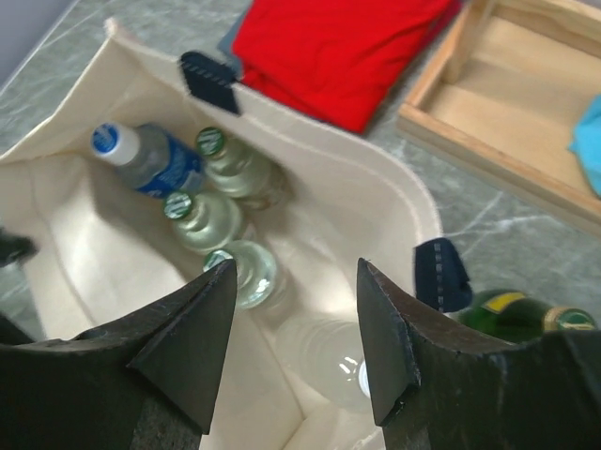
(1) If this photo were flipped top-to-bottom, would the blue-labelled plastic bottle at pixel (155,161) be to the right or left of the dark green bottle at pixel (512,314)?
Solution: Left
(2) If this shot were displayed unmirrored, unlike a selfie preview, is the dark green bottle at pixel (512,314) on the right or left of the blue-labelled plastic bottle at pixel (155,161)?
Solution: Right
